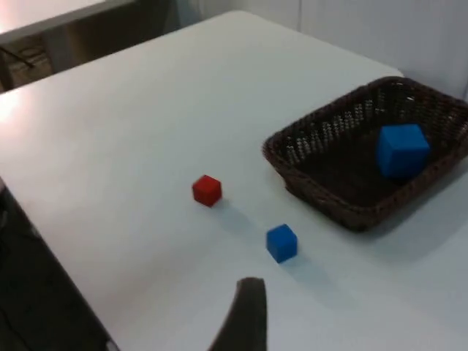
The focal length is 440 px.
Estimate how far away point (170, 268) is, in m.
0.528
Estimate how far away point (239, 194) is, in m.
0.619
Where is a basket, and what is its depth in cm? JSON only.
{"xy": [329, 201], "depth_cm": 51.3}
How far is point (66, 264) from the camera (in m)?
0.541
